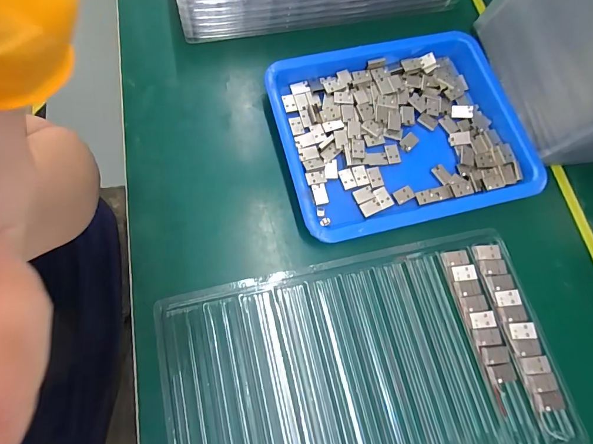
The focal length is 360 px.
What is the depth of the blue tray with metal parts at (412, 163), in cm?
32.2
